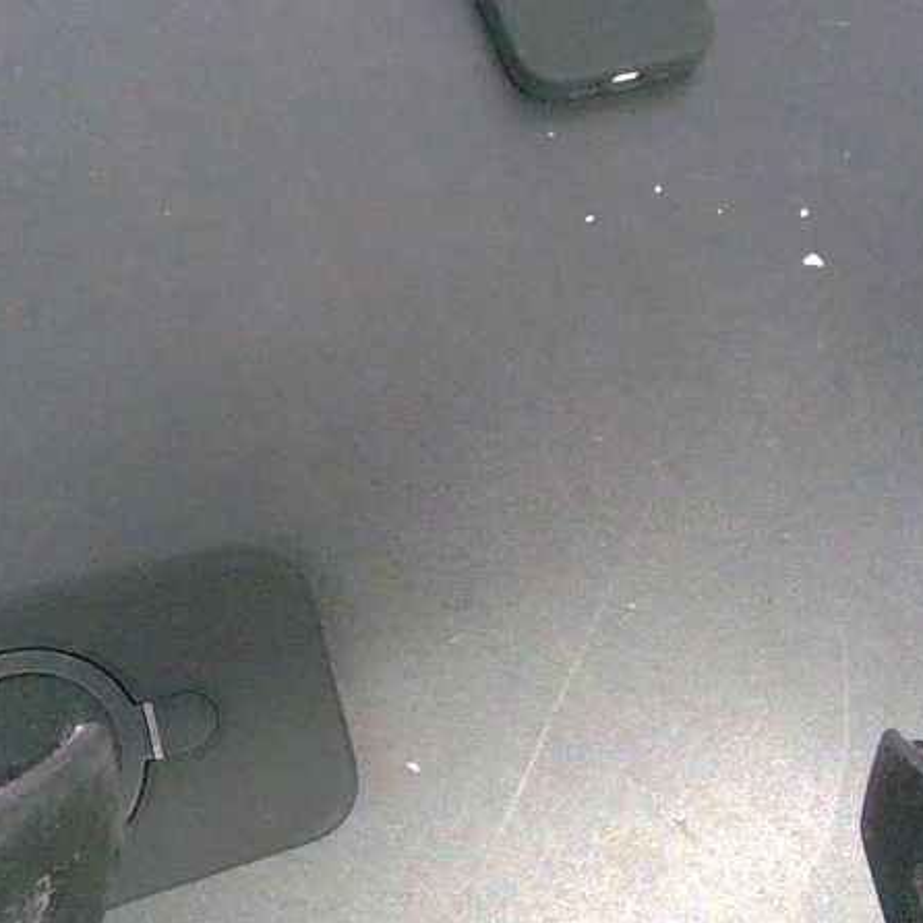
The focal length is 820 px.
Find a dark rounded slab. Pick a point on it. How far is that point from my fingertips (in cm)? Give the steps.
Where the fingertips would meet: pixel (494, 783), depth ≈ 9.6 cm
Dark rounded slab: pixel (592, 44), depth ≈ 26.6 cm
Forward = object depth - fingertip depth = 26.6 - 9.6 = 17.0 cm
Right of the fingertips ≈ 3.4 cm
Down from the fingertips ≈ -18.4 cm
Distance = √(forward² + right² + down²) = √(17.0² + 3.4² + (-18.4)²) = 25.3 cm
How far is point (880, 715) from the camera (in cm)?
24.7
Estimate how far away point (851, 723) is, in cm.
24.4
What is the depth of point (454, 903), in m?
0.213
